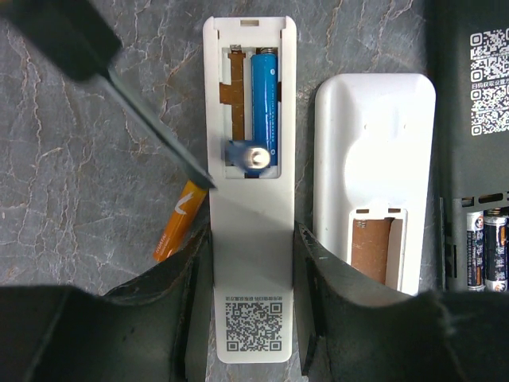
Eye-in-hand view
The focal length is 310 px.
The way the open white remote at (253, 263) must go, vertically in the frame, to land at the black remote at (465, 87) is up.
Compared with the black remote at (465, 87), the open white remote at (253, 263) sits to the left in the photo.
